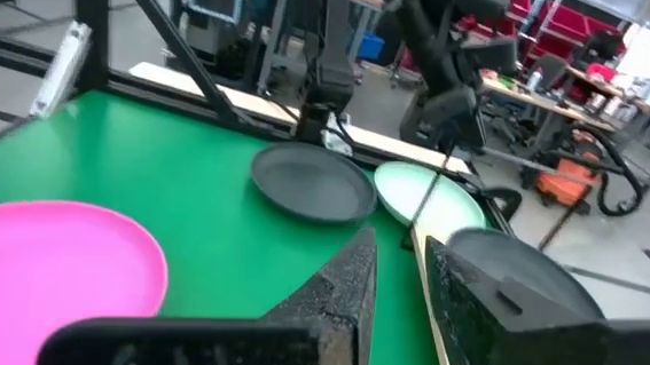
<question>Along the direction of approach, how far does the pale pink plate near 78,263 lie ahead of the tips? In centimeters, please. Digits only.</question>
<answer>17.6</answer>
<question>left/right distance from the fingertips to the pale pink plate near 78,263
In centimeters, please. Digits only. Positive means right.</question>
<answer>-25.7</answer>
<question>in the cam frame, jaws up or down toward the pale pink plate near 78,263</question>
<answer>down</answer>
